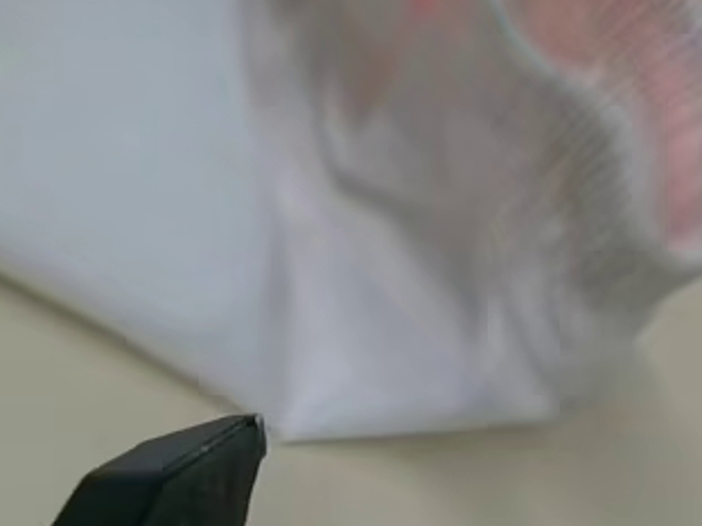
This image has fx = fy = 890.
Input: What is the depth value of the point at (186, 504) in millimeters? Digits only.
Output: 79
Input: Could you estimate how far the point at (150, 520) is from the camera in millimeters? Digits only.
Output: 72
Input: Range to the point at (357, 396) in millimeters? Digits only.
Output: 198
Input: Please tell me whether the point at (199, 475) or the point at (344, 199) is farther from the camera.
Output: point at (344, 199)
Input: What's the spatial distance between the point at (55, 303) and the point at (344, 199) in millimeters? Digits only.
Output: 68
